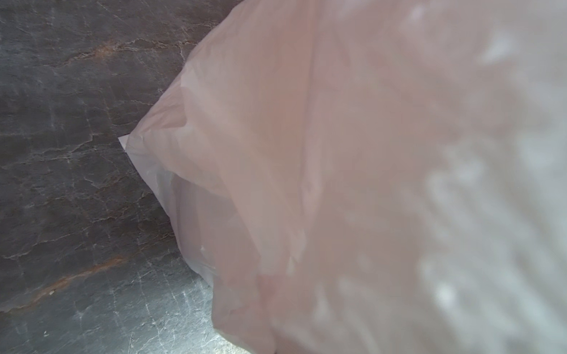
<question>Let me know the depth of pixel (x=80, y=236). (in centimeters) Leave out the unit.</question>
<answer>20</answer>
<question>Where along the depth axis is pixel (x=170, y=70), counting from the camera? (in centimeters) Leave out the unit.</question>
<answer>24</answer>
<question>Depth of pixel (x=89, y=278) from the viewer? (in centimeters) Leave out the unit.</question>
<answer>20</answer>
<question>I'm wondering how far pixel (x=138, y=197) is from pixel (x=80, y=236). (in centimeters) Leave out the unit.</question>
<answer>4</answer>
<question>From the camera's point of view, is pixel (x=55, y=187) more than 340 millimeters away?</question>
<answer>No.</answer>
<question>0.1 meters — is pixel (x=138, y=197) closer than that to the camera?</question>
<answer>No.</answer>
